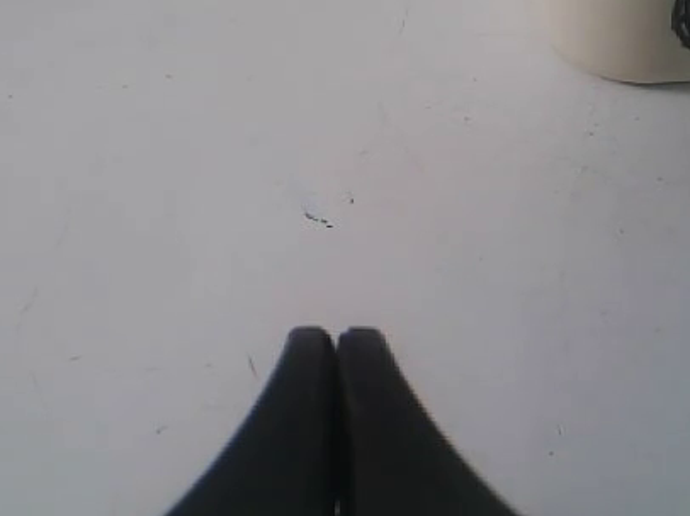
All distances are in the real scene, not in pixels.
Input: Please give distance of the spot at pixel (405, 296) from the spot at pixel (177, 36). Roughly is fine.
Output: Roughly 0.21 m in a straight line.
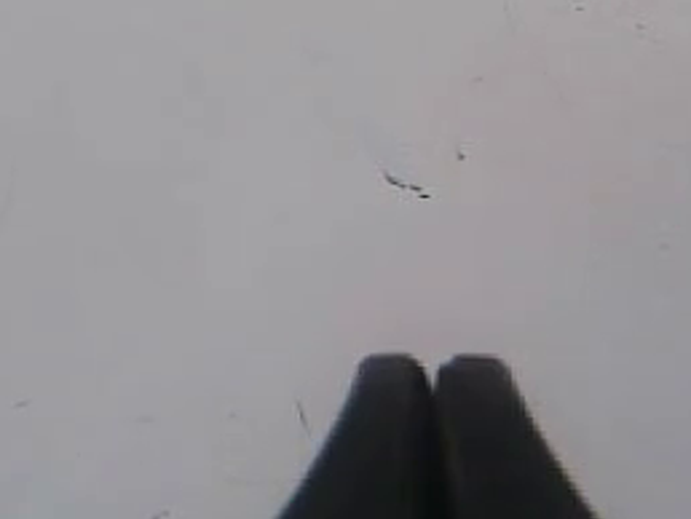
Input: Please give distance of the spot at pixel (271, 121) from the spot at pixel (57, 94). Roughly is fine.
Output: Roughly 0.06 m in a straight line.
